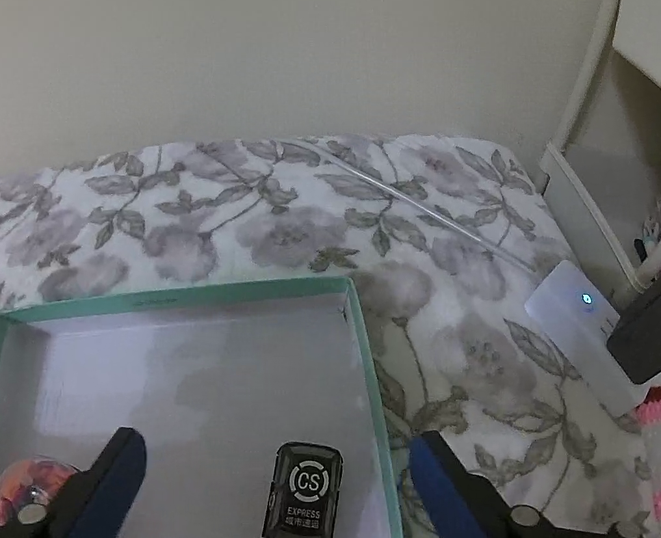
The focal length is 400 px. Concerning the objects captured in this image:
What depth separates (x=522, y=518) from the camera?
6.5cm

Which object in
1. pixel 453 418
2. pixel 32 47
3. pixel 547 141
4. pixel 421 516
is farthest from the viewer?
pixel 547 141

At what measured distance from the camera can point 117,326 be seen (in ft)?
0.740

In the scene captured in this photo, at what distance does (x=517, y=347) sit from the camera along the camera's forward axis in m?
0.251

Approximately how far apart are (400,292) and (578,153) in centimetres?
37.6

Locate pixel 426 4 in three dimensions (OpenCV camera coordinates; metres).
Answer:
(0.097, -0.248, 0.308)

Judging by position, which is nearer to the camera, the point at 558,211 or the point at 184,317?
the point at 184,317

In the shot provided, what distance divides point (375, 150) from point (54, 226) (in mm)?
300

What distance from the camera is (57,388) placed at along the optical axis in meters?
0.197

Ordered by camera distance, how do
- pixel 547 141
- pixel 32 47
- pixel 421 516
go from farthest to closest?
1. pixel 547 141
2. pixel 32 47
3. pixel 421 516

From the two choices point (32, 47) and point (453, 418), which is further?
point (32, 47)

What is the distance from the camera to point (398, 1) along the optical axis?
12.01 inches

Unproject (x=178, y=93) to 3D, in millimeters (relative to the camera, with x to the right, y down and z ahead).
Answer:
(-136, -171, 335)

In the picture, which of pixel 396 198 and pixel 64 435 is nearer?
pixel 64 435

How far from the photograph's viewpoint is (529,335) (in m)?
0.258

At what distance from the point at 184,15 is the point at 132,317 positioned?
0.264m

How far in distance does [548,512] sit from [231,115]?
0.409m

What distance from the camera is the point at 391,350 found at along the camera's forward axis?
241mm

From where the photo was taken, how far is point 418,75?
0.361m

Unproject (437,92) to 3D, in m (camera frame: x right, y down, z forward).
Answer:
(0.114, -0.184, 0.376)

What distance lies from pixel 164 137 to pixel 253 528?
35.2 cm

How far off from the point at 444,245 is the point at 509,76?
0.758ft

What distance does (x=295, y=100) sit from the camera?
36.3 cm
